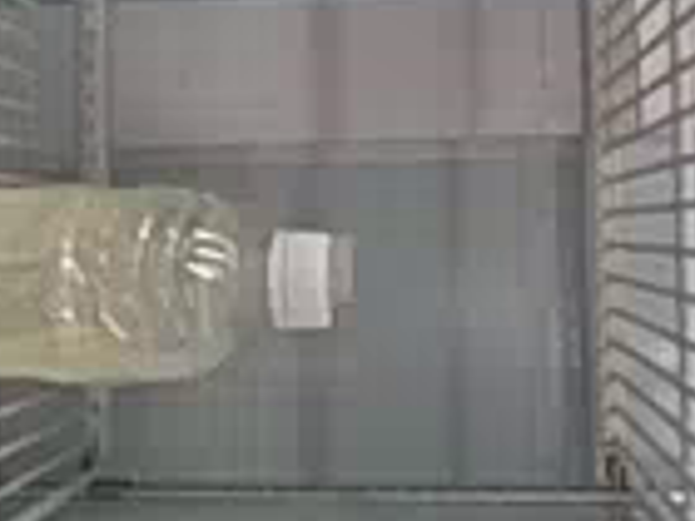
Question: Kindly provide the distance between pixel <7, 166> and pixel <191, 280>.
Options: 101cm | 20cm | 34cm | 59cm
Answer: 34cm

Question: Estimate the camera's range to pixel <7, 166>.
Options: 39cm | 62cm
Answer: 62cm

Question: How far is pixel <354, 320> from where the picture was taken?
Options: 96cm | 62cm
Answer: 62cm

Question: How far from the camera would you say pixel <543, 186> is?
Options: 204cm | 374cm | 61cm | 111cm
Answer: 61cm

